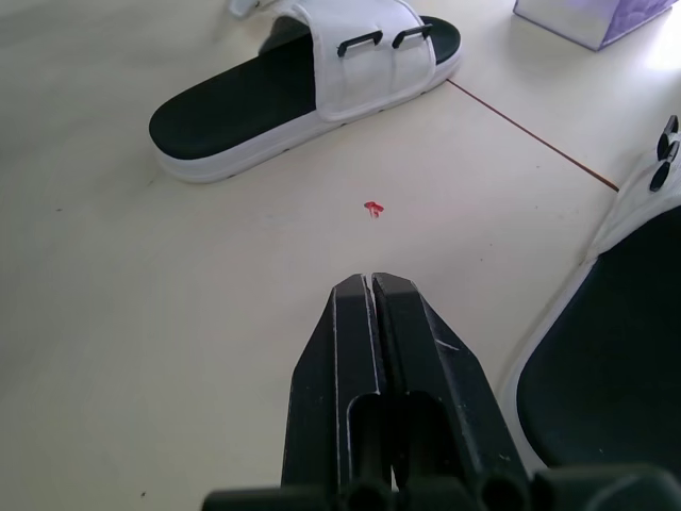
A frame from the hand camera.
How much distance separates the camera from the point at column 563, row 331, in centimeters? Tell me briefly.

Its depth is about 20.3 cm.

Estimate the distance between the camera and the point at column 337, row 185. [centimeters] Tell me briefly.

The point at column 337, row 185 sits about 27.2 cm away.

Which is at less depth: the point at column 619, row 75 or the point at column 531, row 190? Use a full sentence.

It looks like the point at column 531, row 190 is nearer.

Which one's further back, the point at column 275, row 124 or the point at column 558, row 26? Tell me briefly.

The point at column 558, row 26, by depth.

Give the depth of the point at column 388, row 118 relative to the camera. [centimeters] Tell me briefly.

Approximately 30.2 cm.

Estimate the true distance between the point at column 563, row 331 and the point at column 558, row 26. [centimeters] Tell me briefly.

They're about 28.8 cm apart.

